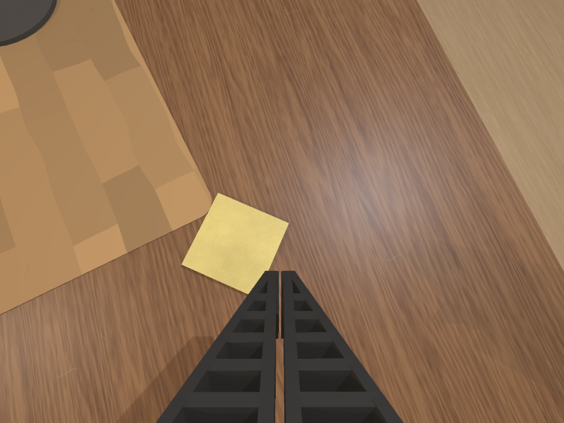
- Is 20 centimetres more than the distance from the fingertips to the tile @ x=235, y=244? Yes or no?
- yes
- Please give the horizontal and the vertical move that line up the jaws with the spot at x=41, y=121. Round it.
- 18 centimetres left; 4 centimetres up
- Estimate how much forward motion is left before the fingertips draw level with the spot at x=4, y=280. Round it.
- 6 centimetres
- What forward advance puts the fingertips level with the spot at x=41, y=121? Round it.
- 14 centimetres
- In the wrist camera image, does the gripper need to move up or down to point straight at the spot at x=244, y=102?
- up
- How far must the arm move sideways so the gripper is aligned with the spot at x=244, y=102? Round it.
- 3 centimetres left
